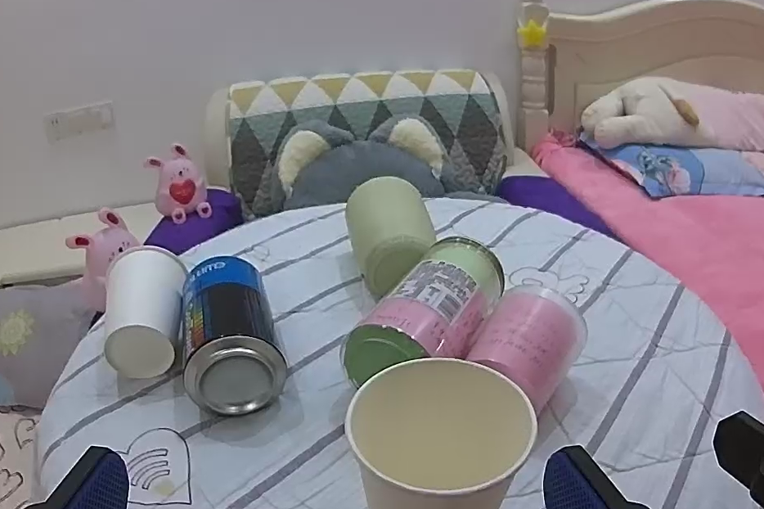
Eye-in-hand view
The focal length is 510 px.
In the camera view, does sliding the green cup at (391,230) away from the blue can at (236,371) mean moving it right or left? right
Which direction should a lid resting on the blue can at (236,371) be shifted in the image to cover the green cup at (391,230) instead, right or left? right
